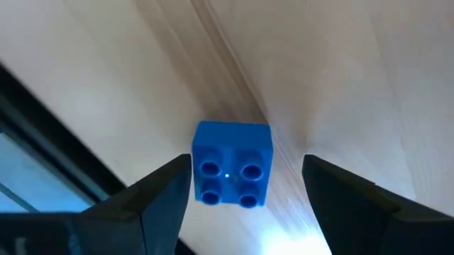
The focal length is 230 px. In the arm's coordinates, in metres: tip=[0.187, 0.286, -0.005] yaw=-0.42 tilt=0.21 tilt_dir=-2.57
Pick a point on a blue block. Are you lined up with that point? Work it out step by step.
Blue block: pixel (232, 145)
Spot straight below the gripper: (248, 164)
Error right in the picture ~ -0.006 m
Error up in the picture ~ 0.018 m
Picture right, in the arm's axes = (cos(yaw), sin(yaw)) = (cos(-0.42), sin(-0.42)) = (0.913, -0.408)
Picture up, in the arm's axes = (-sin(yaw), cos(yaw)) = (0.408, 0.913)
Move = error right * picture right + error up * picture up = -0.006 * (0.913, -0.408) + 0.018 * (0.408, 0.913) = (0.002, 0.019) m
Goal = tip + move = (0.187, 0.286) + (0.002, 0.019) = (0.189, 0.305) m
Length of the move = sqrt(0.002**2 + 0.019**2) = 0.019 m
Lined up (within 0.02 m)? 0.019 < 0.02, so yes
